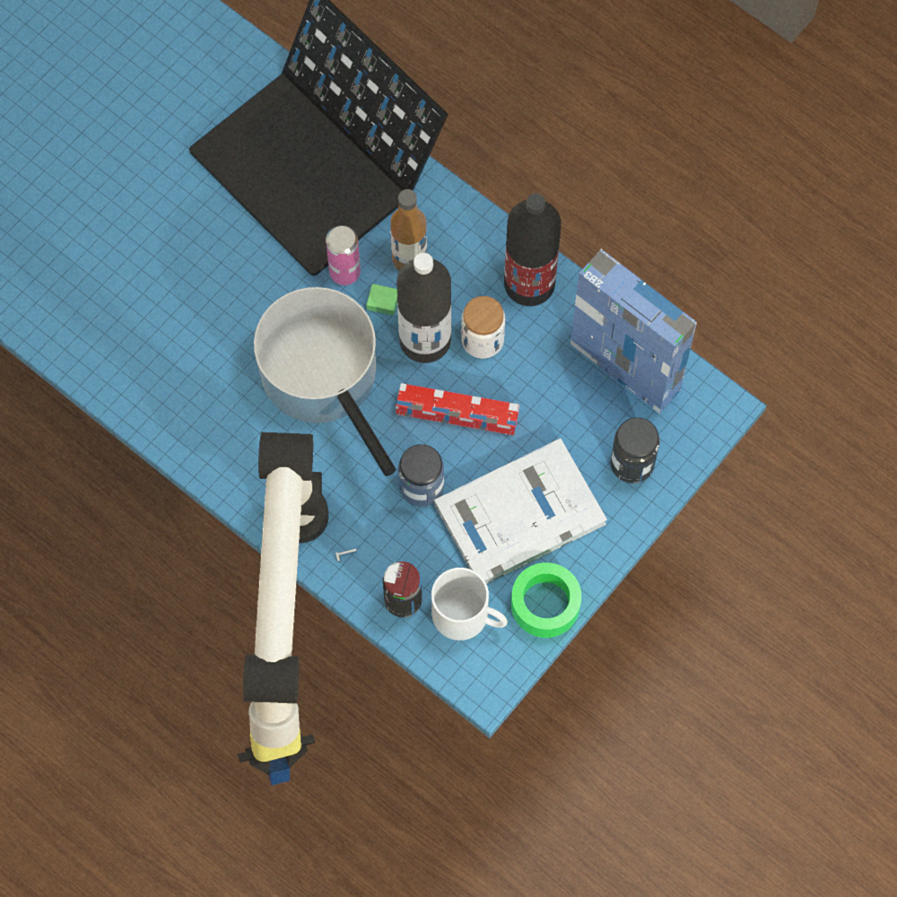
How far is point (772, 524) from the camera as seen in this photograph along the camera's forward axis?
15.795 feet

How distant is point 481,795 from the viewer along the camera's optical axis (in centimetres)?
462.3

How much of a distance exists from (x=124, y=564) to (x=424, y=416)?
3.237 ft

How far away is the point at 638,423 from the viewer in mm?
3926

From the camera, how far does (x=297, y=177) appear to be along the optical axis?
4.210 metres

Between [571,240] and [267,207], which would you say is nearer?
[267,207]

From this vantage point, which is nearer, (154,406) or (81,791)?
(154,406)

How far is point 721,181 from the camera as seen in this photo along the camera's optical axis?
5081mm

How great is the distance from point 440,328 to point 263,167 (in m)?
0.484

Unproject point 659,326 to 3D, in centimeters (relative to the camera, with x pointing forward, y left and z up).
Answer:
(381.1, -33.2, 19.2)

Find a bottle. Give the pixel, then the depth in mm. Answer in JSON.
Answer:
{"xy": [407, 230], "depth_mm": 4015}

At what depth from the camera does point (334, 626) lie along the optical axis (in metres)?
4.740

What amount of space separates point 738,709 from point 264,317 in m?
1.309

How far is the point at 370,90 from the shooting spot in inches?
163.19

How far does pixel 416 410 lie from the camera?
13.233ft

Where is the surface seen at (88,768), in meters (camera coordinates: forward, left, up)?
(4.641, 0.688, -0.611)

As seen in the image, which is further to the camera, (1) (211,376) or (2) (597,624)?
(2) (597,624)

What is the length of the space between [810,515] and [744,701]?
0.407 meters
